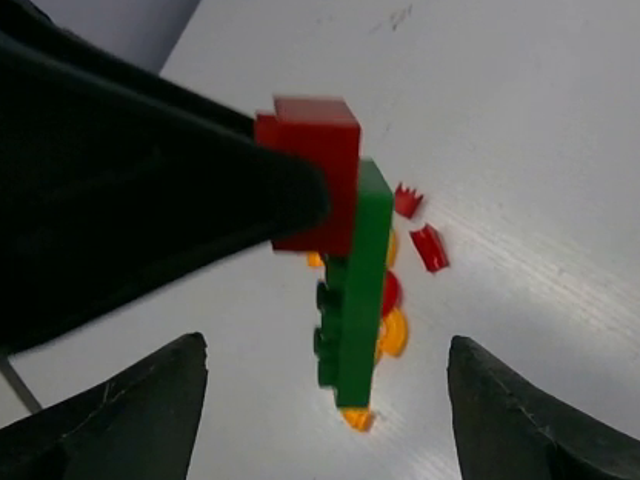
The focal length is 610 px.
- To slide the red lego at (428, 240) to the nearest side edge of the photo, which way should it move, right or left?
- Right.
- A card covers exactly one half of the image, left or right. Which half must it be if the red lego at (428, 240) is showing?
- Left.
